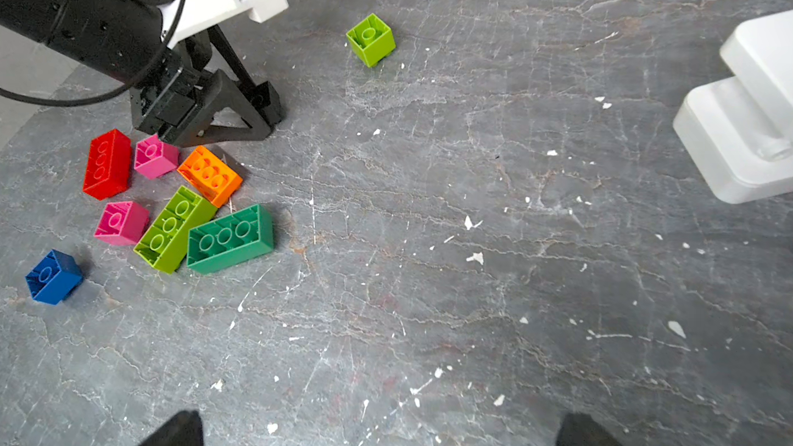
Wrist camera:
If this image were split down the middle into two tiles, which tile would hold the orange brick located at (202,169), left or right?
left
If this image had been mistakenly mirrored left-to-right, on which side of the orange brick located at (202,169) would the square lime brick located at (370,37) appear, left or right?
left
